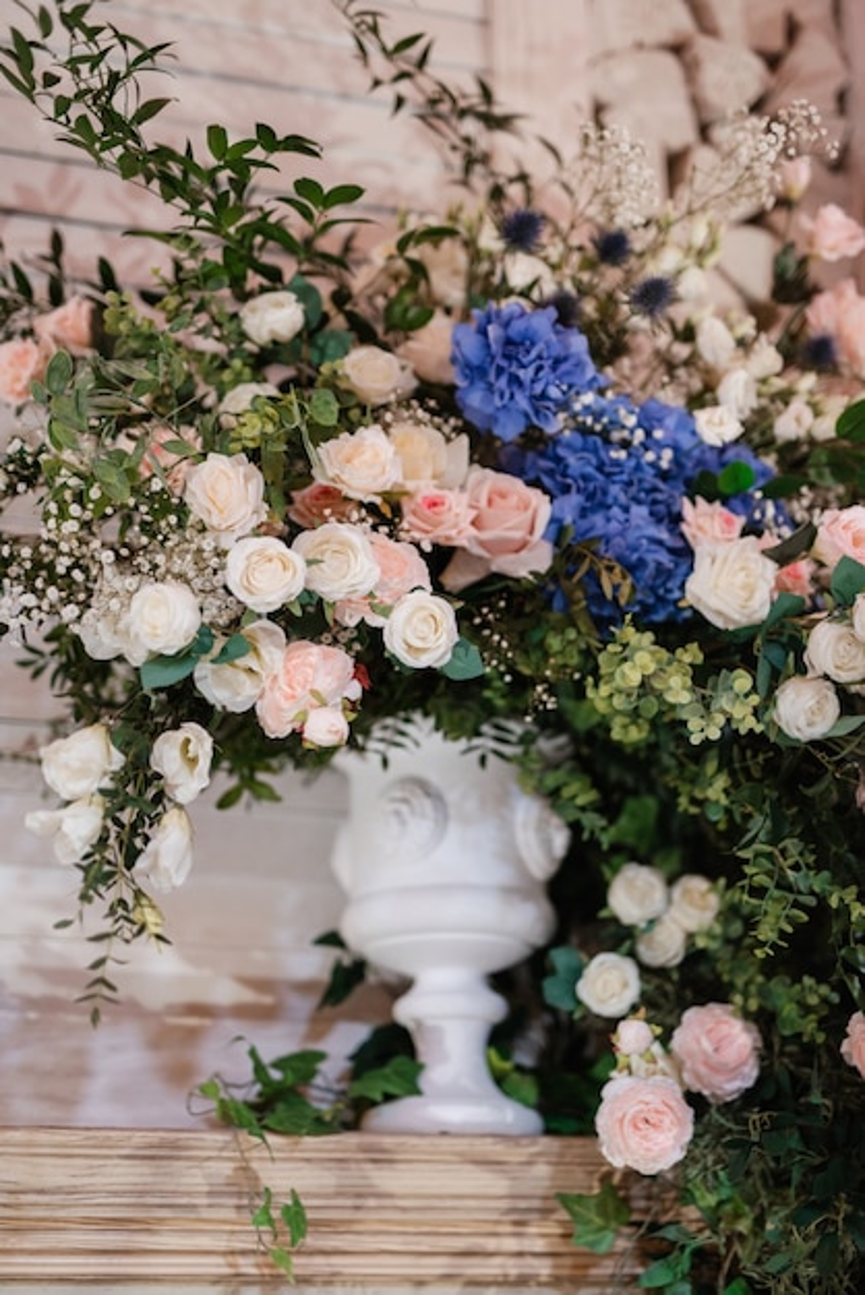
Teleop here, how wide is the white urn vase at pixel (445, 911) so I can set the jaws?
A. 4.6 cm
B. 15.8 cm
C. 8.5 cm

B

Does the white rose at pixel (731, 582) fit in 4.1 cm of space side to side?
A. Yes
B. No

B

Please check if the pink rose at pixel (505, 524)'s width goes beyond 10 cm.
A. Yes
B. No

B

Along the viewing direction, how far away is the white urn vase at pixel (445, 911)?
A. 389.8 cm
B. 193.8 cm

B

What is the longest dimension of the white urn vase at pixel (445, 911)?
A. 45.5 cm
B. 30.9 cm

B

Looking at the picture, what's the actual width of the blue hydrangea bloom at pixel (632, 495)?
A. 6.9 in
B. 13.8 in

A

